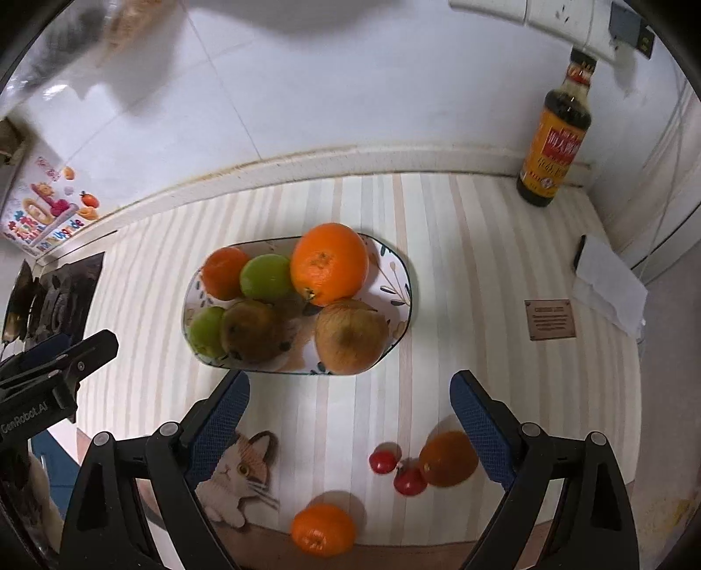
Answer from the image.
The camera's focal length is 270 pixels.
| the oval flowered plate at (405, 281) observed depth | 10.7 in. |
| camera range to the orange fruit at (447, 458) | 7.3 in. |
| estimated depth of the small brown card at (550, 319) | 10.1 in. |
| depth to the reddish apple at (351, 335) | 8.2 in. |
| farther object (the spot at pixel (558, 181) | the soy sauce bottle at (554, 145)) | The spot at pixel (558, 181). |
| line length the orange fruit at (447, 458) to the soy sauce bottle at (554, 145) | 14.1 in. |
